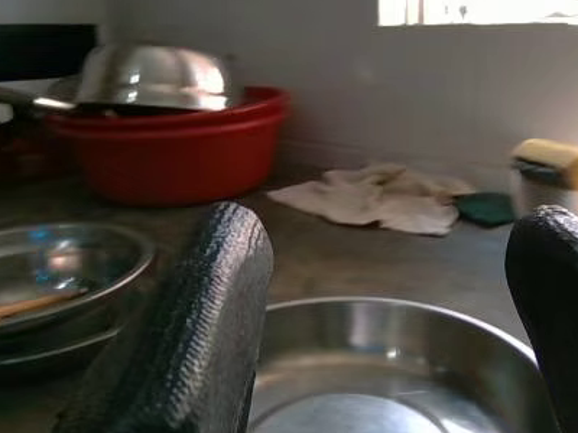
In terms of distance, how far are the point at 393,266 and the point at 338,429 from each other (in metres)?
0.214

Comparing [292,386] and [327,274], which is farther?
[327,274]

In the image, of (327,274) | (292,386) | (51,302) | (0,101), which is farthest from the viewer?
(0,101)

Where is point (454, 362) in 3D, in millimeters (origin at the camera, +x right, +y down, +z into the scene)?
(84, 74, 298)

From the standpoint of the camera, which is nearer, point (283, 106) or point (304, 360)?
point (304, 360)

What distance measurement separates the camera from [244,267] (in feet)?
0.275

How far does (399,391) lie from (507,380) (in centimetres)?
5.5

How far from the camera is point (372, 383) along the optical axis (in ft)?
1.014

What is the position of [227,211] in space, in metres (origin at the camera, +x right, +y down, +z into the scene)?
(-0.009, -0.001, 0.094)

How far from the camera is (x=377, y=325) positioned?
12.85 inches

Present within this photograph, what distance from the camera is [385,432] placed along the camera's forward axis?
10.80 inches

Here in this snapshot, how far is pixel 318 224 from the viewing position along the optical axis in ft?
1.923

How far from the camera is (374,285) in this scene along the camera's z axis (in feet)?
1.441

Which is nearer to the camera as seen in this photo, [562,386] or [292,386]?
[562,386]

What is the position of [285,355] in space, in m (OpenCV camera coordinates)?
(-0.001, 0.075, 0.326)

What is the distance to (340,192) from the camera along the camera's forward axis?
0.668 metres

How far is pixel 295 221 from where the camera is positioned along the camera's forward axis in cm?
60.0

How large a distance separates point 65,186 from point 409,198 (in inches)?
17.62

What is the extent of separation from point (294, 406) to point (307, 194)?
39.8cm

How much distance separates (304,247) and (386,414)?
255 millimetres

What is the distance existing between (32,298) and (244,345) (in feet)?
1.202

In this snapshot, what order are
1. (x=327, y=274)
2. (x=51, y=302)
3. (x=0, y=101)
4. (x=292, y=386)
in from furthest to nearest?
(x=0, y=101), (x=327, y=274), (x=51, y=302), (x=292, y=386)

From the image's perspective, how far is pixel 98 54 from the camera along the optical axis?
27.10 inches
